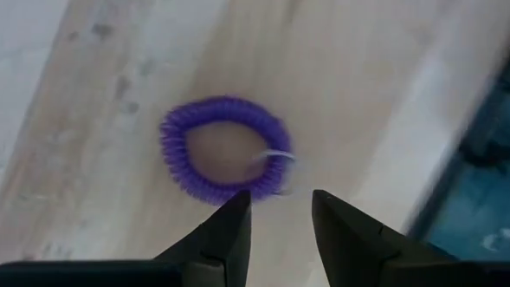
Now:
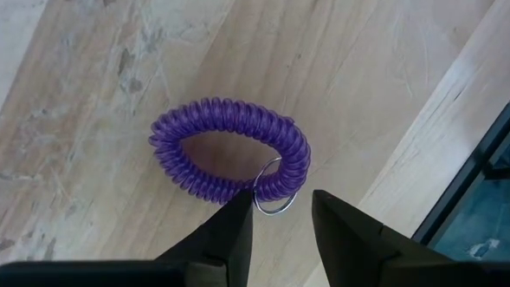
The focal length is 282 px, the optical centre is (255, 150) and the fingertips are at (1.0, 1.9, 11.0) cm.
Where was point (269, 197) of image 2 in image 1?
[263, 194]
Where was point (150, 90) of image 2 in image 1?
[146, 110]
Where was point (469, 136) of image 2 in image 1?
[448, 127]
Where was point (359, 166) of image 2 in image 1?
[347, 161]
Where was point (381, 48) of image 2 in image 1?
[354, 51]
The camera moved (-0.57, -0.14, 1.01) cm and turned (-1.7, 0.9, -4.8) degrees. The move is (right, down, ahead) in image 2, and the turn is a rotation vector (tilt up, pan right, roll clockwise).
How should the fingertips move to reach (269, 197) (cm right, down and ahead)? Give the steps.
Match in image 1: (263, 194)
Lens distortion: small
With the camera's turn undone = (263, 194) rotated by (1.7, -0.9, 4.8) degrees = (255, 186)
Disparity in x = 255 - 269 = -14 px
Pixels from centre = 255 - 255 = 0 px
Depth = (focal length * move right - pixels from centre * move ahead) / disparity = (282 * (-0.57) - 0 * 1.01) / (-14) = (-160.74 - 0) / (-14) = -160.74 / (-14) = 11.5 cm
Right of the camera = (x - centre x) * depth / focal length = (269 - 255) * 11.5 / 282 = 0.6 cm
Down from the camera = (y - centre y) * depth / focal length = (197 - 150) * 11.5 / 282 = 1.9 cm
From the fingertips = (right, down, depth) - fingertips = (0.6, 1.9, 11.5) - (1.0, 1.9, 11.0) = (-0.4, 0.0, 0.5) cm
Between the fingers? maybe
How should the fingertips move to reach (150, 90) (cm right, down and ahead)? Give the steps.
Match in image 1: (146, 110)
Lens distortion: small
With the camera's turn undone = (146, 110) rotated by (1.7, -0.9, 4.8) degrees = (144, 92)
Disparity in x = 144 - 150 = -6 px, too small to triangulate
Estimated depth ~ 9.5 cm
Right of the camera = (x - centre x) * depth / focal length = (150 - 255) * 9.5 / 282 = -3.5 cm
Down from the camera = (y - centre y) * depth / focal length = (90 - 150) * 9.5 / 282 = -2.0 cm
From the fingertips = (right, down, depth) - fingertips = (-3.5, -2.0, 9.5) - (1.0, 1.9, 11.0) = (-4.5, -3.9, -1.5) cm
Between the fingers? no
